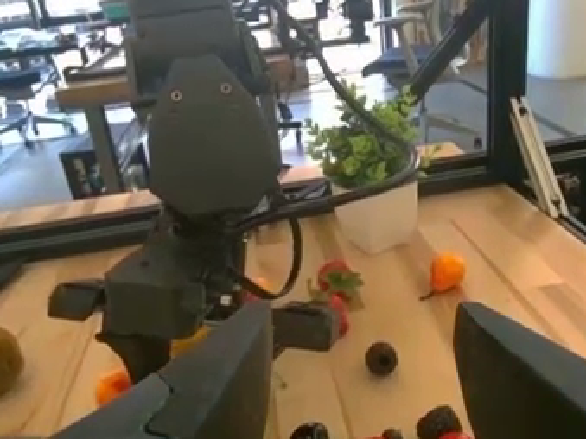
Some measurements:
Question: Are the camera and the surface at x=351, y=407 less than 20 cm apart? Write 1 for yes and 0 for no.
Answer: 0

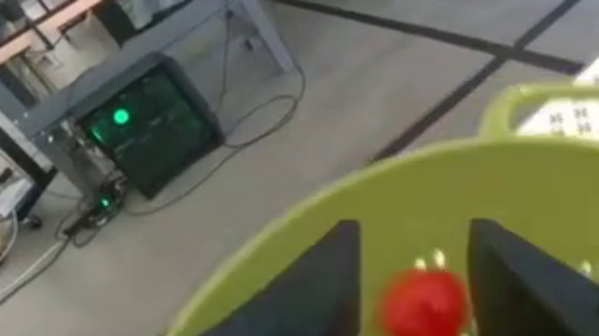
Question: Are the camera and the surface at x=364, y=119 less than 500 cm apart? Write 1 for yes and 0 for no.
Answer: 1

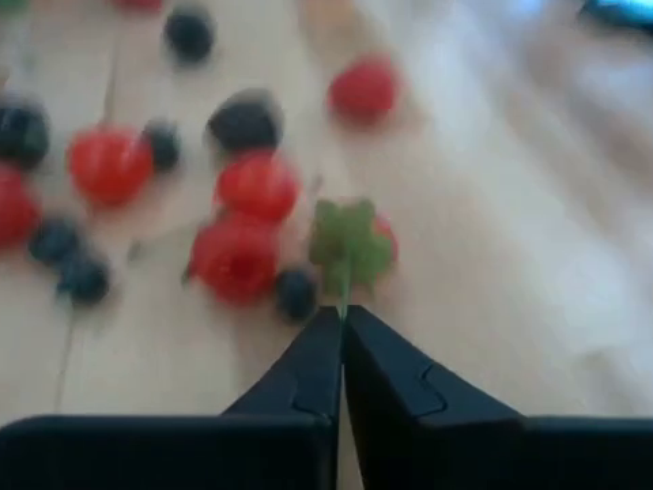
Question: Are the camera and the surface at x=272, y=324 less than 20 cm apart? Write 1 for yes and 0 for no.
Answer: 1

